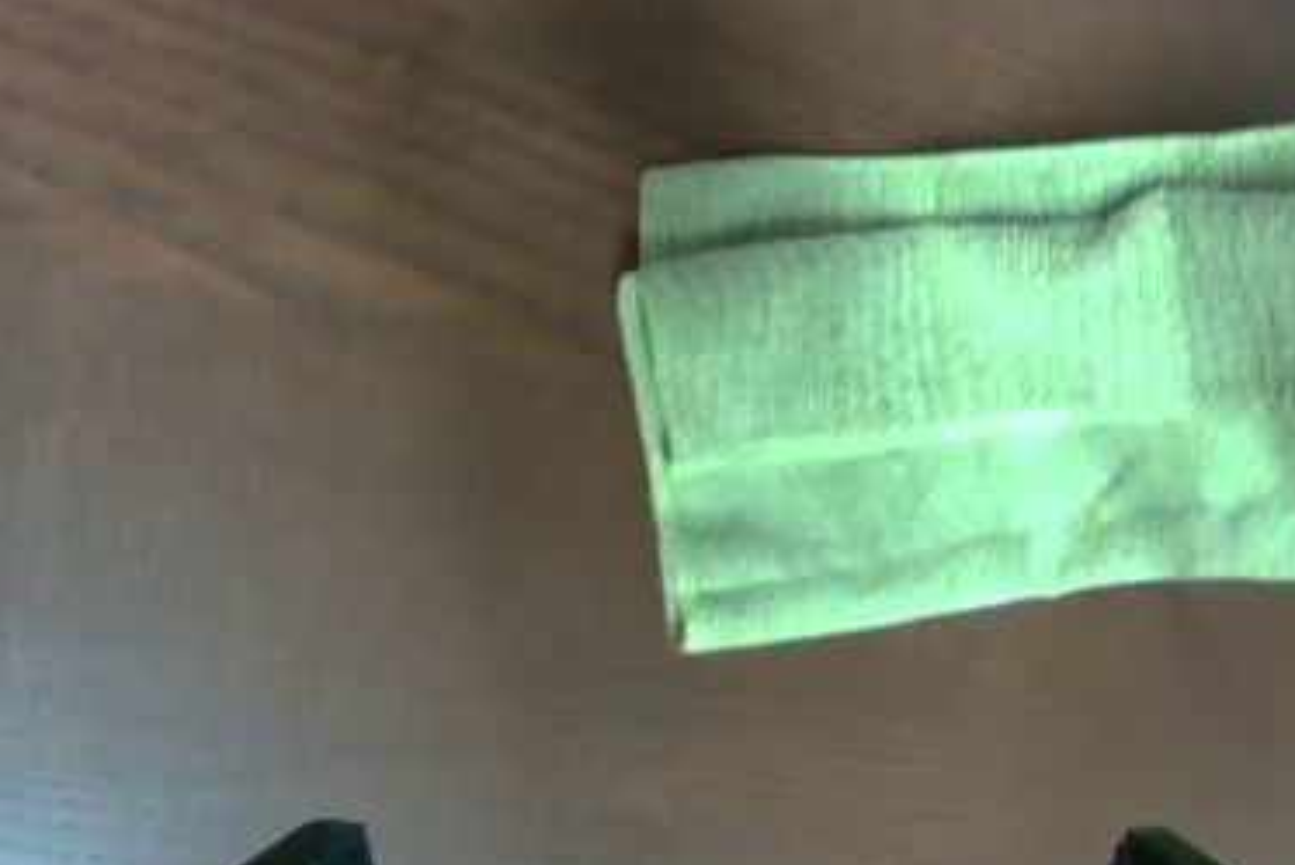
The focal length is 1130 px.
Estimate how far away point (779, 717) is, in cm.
30.7
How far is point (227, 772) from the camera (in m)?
0.255
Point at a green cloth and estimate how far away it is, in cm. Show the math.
Position in the image: (1039, 373)
Edge pixels: (1223, 138), (1225, 579)
Apparent size = √((1225 - 1223)² + (579 - 138)²) = 441 px
True size ≈ 12.5 cm
Depth = focal length · true size / apparent size = 1130 · 12.5 / 441 = 32.0 cm
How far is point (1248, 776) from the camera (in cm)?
36.7
